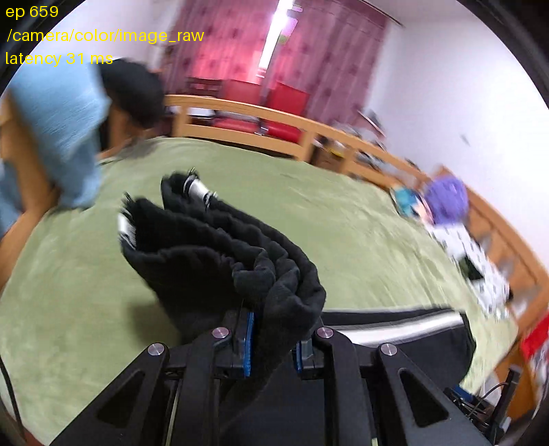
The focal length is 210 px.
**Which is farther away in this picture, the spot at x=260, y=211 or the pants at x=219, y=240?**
the spot at x=260, y=211

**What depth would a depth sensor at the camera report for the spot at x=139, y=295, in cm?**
30.3 centimeters

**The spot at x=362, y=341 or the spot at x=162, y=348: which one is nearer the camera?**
the spot at x=162, y=348

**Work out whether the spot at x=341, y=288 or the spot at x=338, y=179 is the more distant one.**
the spot at x=338, y=179

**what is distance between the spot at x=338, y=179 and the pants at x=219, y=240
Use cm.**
106.0 centimeters

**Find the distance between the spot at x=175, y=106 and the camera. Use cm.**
80.8 centimeters

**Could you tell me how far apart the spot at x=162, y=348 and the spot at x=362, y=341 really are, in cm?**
37.6 centimeters

